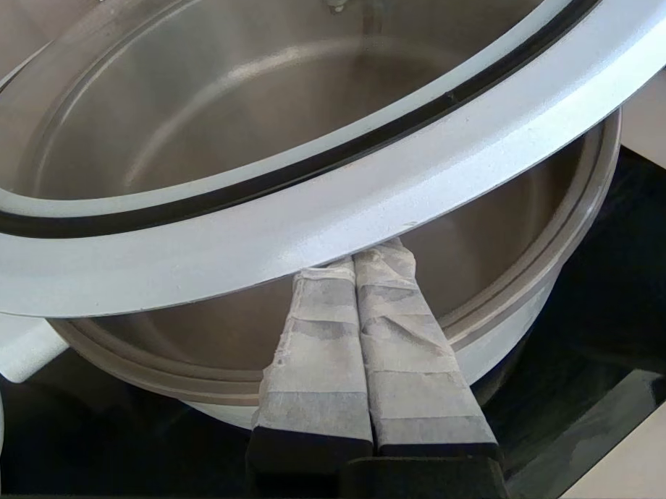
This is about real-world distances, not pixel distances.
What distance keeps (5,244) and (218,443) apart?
181mm

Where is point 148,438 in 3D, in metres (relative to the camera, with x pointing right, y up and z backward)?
(-0.114, -0.117, -0.283)

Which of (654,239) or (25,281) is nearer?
(25,281)

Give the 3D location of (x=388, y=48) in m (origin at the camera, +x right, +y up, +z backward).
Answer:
(0.042, 0.154, -0.365)

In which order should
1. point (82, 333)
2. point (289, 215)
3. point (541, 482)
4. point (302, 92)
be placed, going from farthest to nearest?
point (302, 92), point (541, 482), point (82, 333), point (289, 215)

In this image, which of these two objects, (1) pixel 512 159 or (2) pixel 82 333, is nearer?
(1) pixel 512 159

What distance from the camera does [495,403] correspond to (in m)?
0.265

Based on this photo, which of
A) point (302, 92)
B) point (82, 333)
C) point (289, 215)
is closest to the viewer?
point (289, 215)

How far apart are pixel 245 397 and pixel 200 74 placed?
0.293 metres

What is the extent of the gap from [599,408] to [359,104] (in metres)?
0.259

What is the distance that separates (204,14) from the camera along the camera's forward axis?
1.146 feet

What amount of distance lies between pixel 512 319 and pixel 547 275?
0.092 feet

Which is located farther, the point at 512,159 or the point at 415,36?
the point at 415,36

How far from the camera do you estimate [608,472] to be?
0.239 metres

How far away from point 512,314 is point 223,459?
0.183 meters

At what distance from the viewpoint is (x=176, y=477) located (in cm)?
26.7

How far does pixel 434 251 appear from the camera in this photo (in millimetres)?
289

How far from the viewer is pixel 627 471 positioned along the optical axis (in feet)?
0.780

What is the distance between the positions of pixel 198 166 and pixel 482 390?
0.835 ft

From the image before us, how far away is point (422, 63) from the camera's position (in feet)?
1.164

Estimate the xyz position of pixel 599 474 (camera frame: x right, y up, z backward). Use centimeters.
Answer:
(13.3, -11.3, -23.9)

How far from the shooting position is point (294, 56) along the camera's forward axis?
0.386 metres

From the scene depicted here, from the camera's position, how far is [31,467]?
0.941 ft
